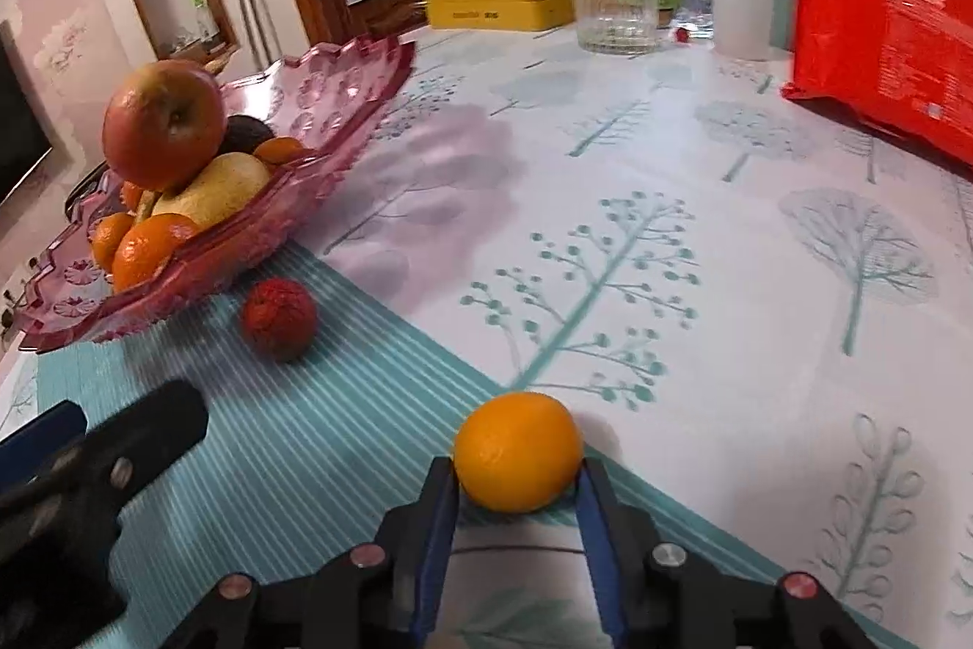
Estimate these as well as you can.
Let me know the depth of the small orange at <518, 448>. I need it in centimetres. Reply in plain English.
Answer: The small orange at <518, 448> sits about 10.8 cm away.
Looking at the picture, what's the actual width of the small orange at <518, 448> (centimetres)? Reply in plain English.
Answer: Just about 3.4 cm.
Which lies at a shorter distance from the camera: the yellow box at <500, 5> or the red strawberry-like fruit at <277, 317>? Reply in plain English.
Answer: Pretty sure it's the red strawberry-like fruit.
distance camera the round printed mat at <530, 639>
I need it in centimetres. Reply in plain English.
Answer: 10.4 cm, roughly.
